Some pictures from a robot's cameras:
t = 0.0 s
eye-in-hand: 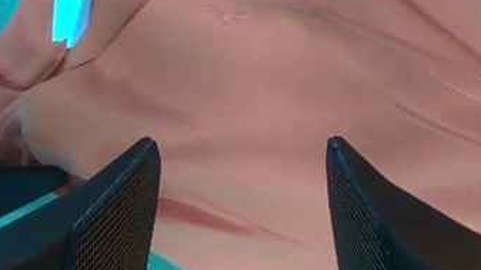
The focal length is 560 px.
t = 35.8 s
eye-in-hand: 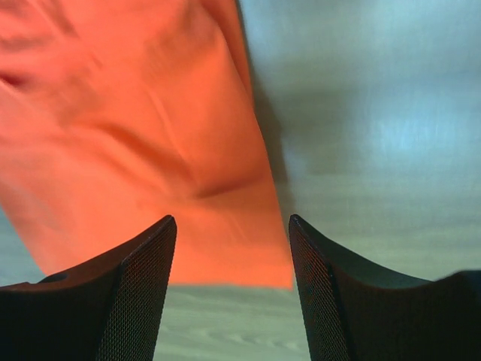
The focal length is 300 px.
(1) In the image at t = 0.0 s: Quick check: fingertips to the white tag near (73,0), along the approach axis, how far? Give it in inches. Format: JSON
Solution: {"value_in": 3.0}
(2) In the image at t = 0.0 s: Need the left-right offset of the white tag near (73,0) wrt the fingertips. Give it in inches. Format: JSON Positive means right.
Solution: {"right_in": -2.5}
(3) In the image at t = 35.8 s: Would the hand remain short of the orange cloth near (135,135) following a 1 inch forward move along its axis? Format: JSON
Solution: {"value": true}
